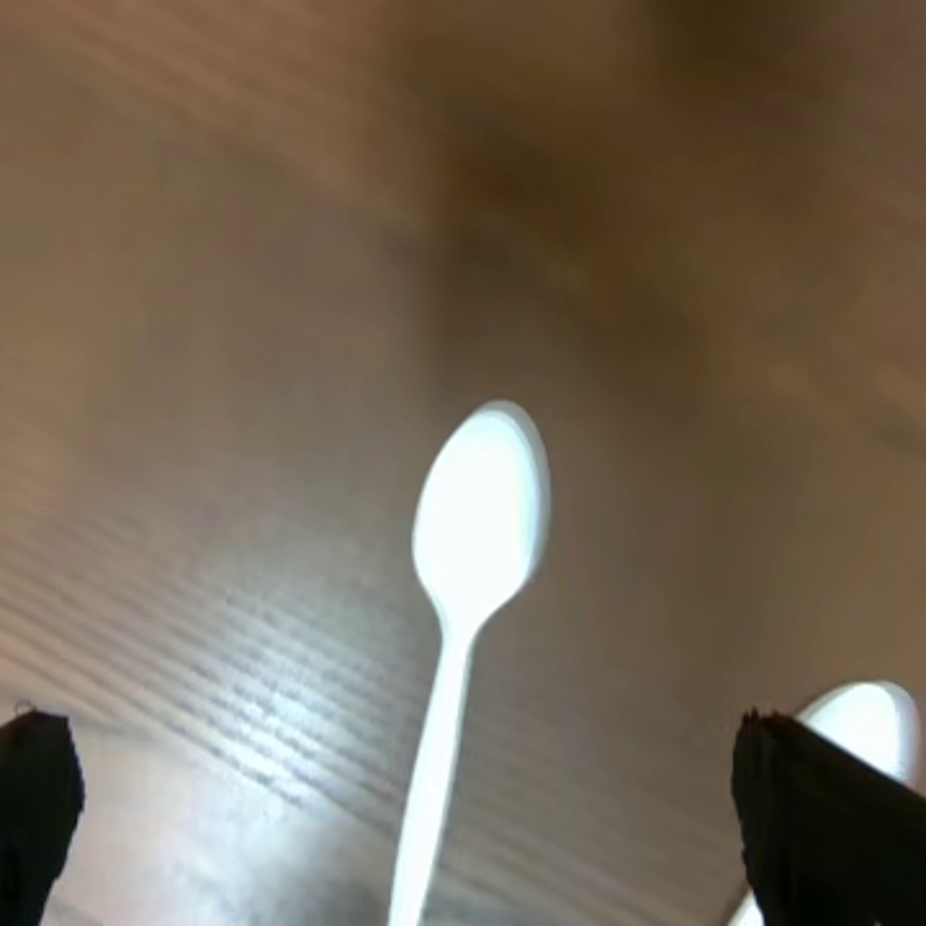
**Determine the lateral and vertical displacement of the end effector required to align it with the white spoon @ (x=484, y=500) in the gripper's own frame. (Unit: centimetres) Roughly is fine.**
right by 3; down by 5

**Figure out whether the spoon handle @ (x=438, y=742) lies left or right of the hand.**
right

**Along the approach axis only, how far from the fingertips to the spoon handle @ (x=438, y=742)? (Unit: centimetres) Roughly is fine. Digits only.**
13

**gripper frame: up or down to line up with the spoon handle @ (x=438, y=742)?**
down

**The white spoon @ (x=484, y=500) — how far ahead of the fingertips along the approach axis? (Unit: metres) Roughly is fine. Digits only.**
0.15

